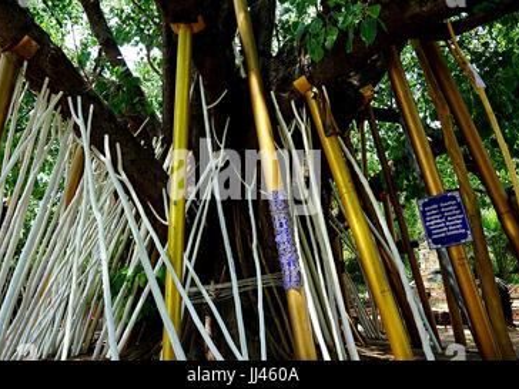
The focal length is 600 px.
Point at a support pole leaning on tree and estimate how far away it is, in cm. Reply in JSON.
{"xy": [178, 180], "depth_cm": 476.0}
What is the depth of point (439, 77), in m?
5.997
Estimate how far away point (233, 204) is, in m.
6.601
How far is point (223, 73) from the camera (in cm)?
629.9
